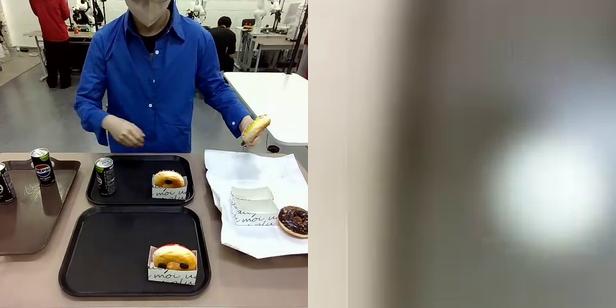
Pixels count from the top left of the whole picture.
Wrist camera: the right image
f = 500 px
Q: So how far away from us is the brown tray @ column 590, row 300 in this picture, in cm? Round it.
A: Its depth is about 34 centimeters.
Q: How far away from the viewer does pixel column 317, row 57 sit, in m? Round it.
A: It's roughly 0.34 meters from the lens.
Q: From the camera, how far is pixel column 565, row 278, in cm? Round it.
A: Roughly 34 centimeters from the viewpoint.
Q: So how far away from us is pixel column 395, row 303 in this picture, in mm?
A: Roughly 349 millimeters from the viewpoint.
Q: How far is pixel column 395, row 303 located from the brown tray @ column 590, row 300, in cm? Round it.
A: It's about 14 centimeters.
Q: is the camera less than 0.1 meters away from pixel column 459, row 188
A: No
